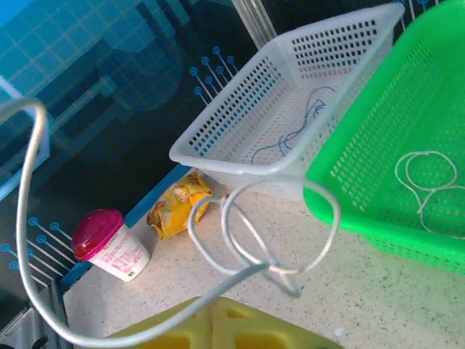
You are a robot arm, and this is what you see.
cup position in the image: (112,243)
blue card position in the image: Blue card not found.
